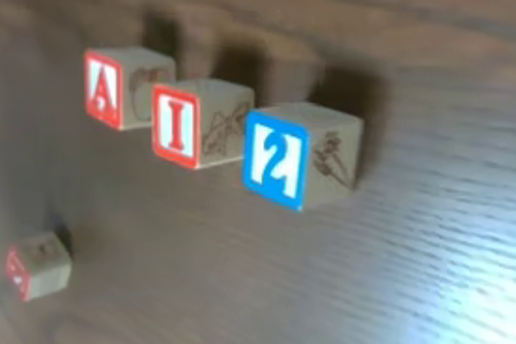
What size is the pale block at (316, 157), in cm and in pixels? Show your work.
True size ~ 4.0 cm
Edge pixels: (246, 150), (355, 162)
Size in the image = sqrt((355 - 246)**2 + (162 - 150)**2) = 110 px
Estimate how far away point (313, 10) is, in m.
0.221
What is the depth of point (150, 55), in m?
0.279
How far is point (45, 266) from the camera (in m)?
0.389
